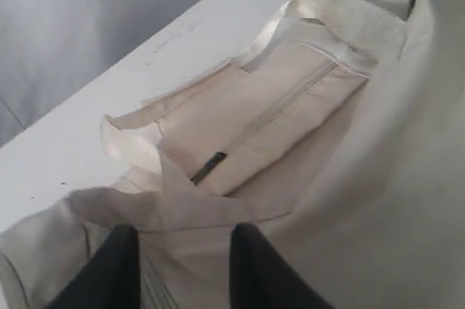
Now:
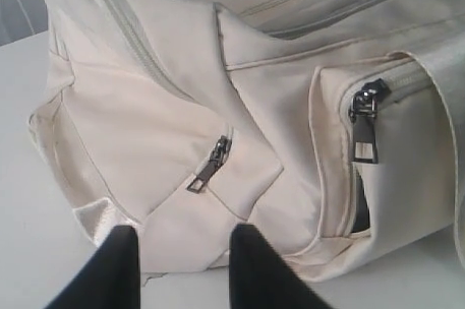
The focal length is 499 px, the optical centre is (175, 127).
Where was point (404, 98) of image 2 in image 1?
out of view
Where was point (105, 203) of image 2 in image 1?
out of view
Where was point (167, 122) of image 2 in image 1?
out of view
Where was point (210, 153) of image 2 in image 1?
out of view
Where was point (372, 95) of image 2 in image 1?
out of view
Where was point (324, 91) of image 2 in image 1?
out of view
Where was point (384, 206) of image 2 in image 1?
out of view
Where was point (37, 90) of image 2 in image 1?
hidden
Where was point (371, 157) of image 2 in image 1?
out of view
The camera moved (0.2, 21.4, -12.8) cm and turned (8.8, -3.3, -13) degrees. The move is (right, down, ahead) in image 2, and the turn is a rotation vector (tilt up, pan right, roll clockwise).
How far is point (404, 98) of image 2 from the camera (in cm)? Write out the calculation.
Match in image 1: out of view, so can't triangulate
Depth ≈ 21.0 cm
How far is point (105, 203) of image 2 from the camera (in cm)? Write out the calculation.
Match in image 1: out of view, so can't triangulate
Depth ≈ 33.1 cm
